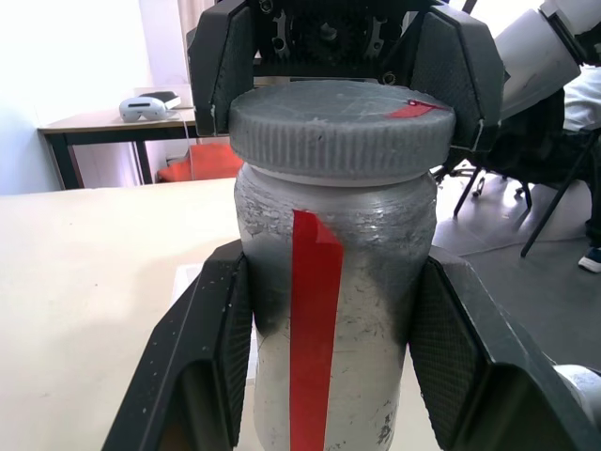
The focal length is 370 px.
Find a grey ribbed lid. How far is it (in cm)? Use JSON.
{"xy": [332, 129], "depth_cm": 6.0}
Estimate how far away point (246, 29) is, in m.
0.11
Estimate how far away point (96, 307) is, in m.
0.37
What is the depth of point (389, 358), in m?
0.08
